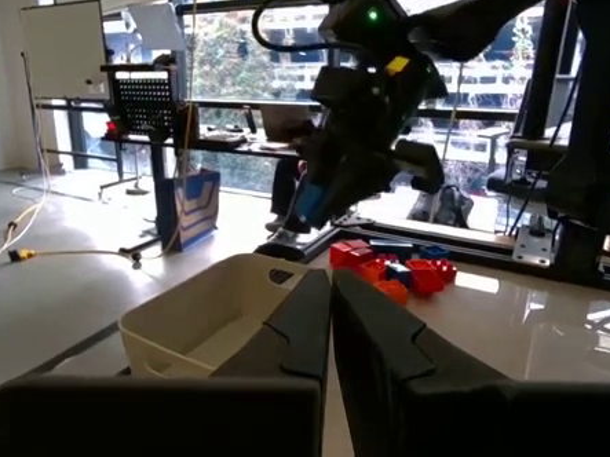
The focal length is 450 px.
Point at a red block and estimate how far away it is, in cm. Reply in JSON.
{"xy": [428, 284], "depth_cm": 59.5}
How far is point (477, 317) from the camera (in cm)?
54.3
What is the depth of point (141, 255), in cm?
295.7
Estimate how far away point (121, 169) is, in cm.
428.8
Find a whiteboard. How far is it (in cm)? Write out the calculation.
Pixel: (64, 41)
Opposite edges: (60, 5), (69, 98)
Apparent size = √((69 − 60)² + (98 − 5)²) = 93 px
Actual size ≈ 75.6 cm
Distance from the camera = focal length × actual size ÷ apparent size = 450 × 75.6 ÷ 93 = 365.8 cm
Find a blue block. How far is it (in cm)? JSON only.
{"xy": [431, 252], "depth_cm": 68.4}
